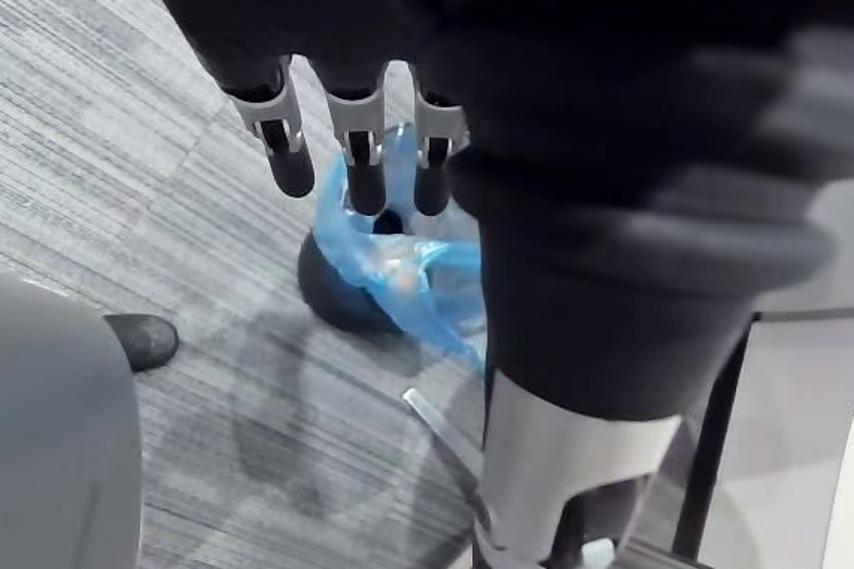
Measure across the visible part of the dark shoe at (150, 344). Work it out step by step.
Real size ≈ 6.3 cm
Opposite edges: (135, 315), (162, 365)
Apparent size = √((162 - 135)² + (365 - 315)²) = 57 px
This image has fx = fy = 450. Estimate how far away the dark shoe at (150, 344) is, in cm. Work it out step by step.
Depth = focal length · real size / apparent size = 450 · 6.3 / 57 = 49.7 cm
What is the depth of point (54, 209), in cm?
48.2
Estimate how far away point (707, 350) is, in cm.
6.8
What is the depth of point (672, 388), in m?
0.072
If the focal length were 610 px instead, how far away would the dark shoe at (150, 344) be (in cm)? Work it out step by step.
Depth = focal length · real size / apparent size = 610 · 6.3 / 57 = 67.4 cm
